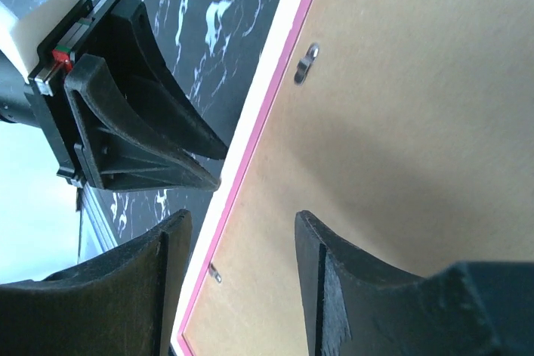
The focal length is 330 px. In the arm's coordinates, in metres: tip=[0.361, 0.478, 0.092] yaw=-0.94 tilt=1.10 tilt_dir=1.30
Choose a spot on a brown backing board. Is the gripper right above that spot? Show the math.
Brown backing board: at (418, 143)
Spot straight below the gripper: (326, 201)
Offset right in the picture ~ 0.051 m
Offset up in the picture ~ 0.033 m
Picture right, in the arm's axes = (cos(yaw), sin(yaw)) = (cos(-0.94), sin(-0.94)) = (0.590, -0.808)
Picture up, in the arm's axes = (-sin(yaw), cos(yaw)) = (0.808, 0.590)
Move = offset right * picture right + offset up * picture up = 0.051 * (0.590, -0.808) + 0.033 * (0.808, 0.590) = (0.057, -0.022) m
Target = tip + move = (0.361, 0.478) + (0.057, -0.022) = (0.418, 0.456) m
Distance to move = sqrt(0.057**2 + (-0.022)**2) = 0.061 m
Lined up (within 0.02 m)? 0.061 >= 0.02, so no
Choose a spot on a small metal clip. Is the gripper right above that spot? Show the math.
Small metal clip: at (307, 60)
Spot straight below the gripper: (326, 201)
Offset right in the picture ~ -0.010 m
Offset up in the picture ~ 0.080 m
Picture right, in the arm's axes = (cos(yaw), sin(yaw)) = (cos(-0.94), sin(-0.94)) = (0.590, -0.808)
Picture up, in the arm's axes = (-sin(yaw), cos(yaw)) = (0.808, 0.590)
Move = offset right * picture right + offset up * picture up = -0.010 * (0.590, -0.808) + 0.080 * (0.808, 0.590) = (0.059, 0.055) m
Target = tip + move = (0.361, 0.478) + (0.059, 0.055) = (0.420, 0.533) m
Distance to move = sqrt(0.059**2 + 0.055**2) = 0.081 m
Lined up (within 0.02 m)? 0.081 >= 0.02, so no
